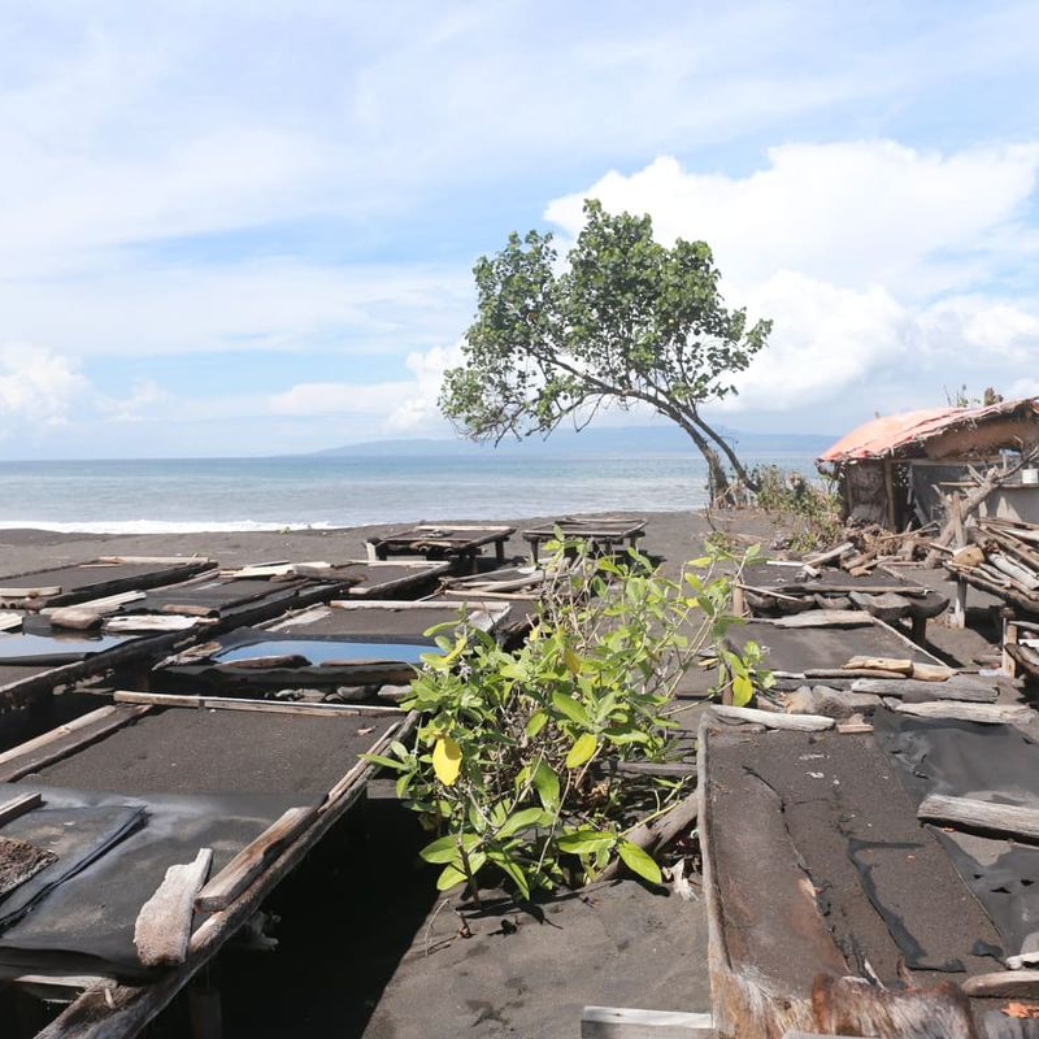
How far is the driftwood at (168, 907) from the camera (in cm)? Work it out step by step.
Opposite edges: (200, 848), (168, 965)
Physical size ≈ 39.3 cm
Size in pixels = sqrt((200 - 168)^2 + (965 - 848)^2) = 121 px
Focal length ≈ 920 px
Distance = focal length * physical size / size in pixels = 920 * 39.3 / 121 = 298.8 cm
